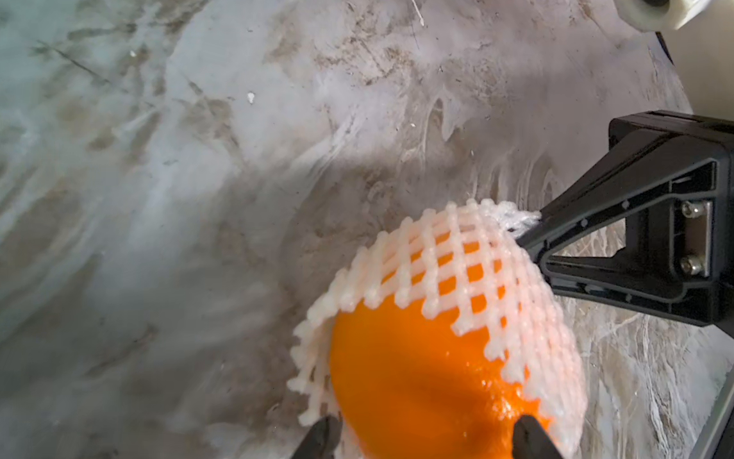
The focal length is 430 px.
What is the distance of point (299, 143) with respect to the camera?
164 millimetres

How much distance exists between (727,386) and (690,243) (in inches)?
11.92

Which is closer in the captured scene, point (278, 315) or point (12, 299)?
point (12, 299)

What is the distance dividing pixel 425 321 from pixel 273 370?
63 mm

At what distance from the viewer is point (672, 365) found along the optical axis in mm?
298

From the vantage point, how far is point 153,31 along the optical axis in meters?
0.142

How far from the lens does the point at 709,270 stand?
0.463 ft

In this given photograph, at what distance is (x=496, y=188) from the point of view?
222 mm

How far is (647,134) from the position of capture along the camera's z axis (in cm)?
15.8

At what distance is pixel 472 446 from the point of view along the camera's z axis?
0.322ft

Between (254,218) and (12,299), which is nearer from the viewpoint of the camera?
(12,299)

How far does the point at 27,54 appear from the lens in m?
0.125

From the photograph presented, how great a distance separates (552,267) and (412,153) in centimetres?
7.7

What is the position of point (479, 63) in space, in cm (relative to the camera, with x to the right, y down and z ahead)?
(6.5, -8.9, 23.5)

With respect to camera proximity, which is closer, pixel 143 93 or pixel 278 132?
pixel 143 93

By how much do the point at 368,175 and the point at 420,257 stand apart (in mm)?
71

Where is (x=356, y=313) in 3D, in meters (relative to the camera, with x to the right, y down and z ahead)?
(-0.002, 0.020, 0.114)
